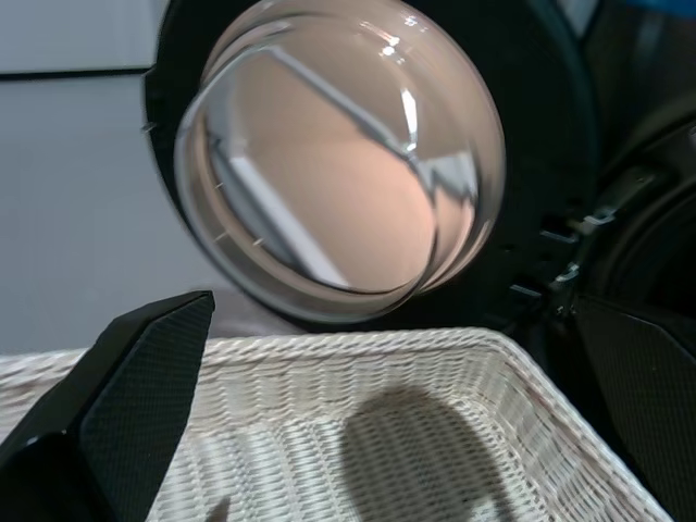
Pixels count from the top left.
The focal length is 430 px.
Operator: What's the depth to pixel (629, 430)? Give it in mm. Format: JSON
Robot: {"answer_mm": 88}
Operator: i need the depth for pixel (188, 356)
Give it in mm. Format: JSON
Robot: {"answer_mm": 98}
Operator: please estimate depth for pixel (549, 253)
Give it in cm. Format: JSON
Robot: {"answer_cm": 36.5}
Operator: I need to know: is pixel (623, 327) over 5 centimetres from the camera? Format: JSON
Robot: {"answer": true}
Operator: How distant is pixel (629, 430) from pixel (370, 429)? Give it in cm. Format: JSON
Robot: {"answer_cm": 25.9}
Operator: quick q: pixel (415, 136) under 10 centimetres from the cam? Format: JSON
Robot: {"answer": false}
